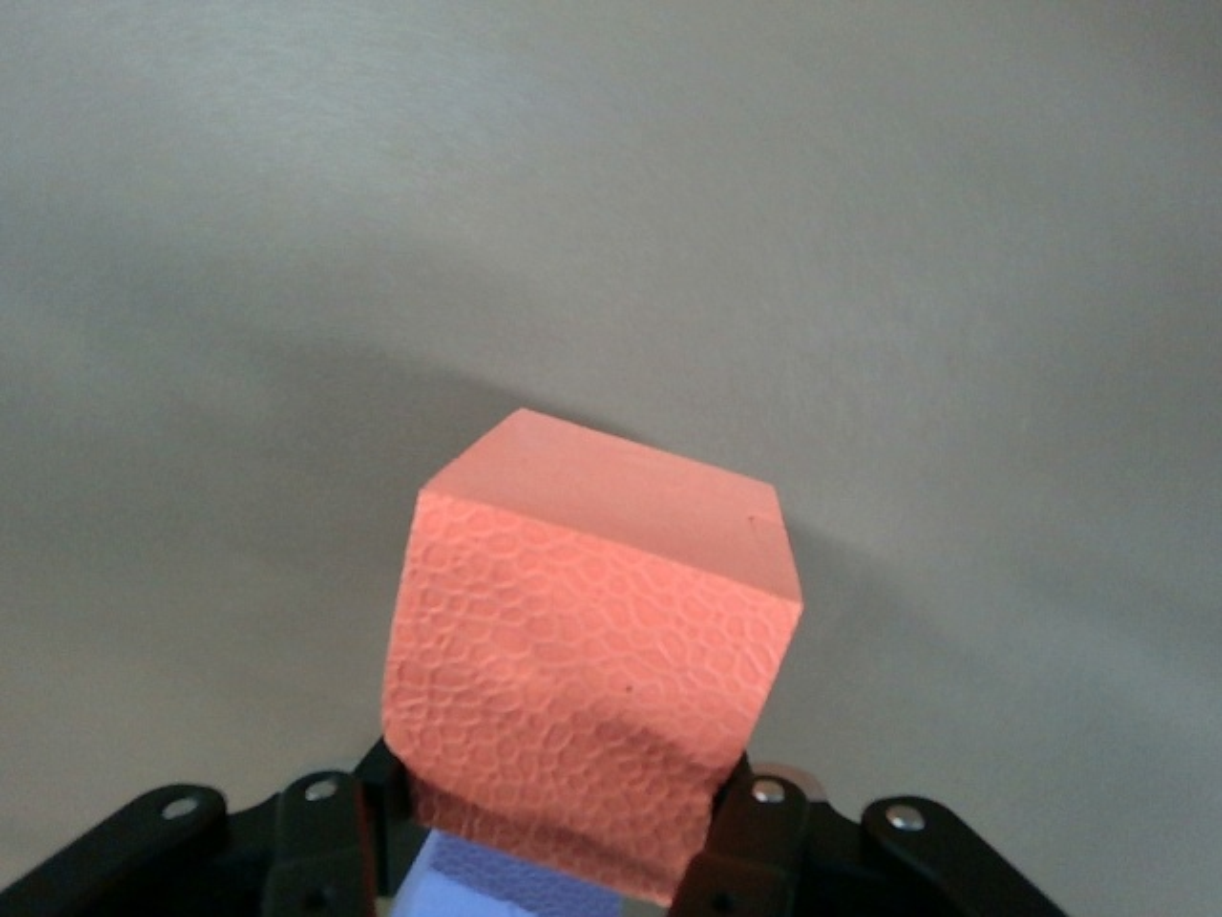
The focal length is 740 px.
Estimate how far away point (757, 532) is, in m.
0.127
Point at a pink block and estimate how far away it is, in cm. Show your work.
Position in the image: (600, 602)
Edges: (402, 585), (759, 710)
Size in the image = √((759 − 402)² + (710 − 585)²) = 378 px
Real size ≈ 5.5 cm
Distance = focal length × real size / size in the image = 740 × 5.5 / 378 = 10.8 cm
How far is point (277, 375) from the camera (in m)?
0.229
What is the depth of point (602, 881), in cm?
11.7
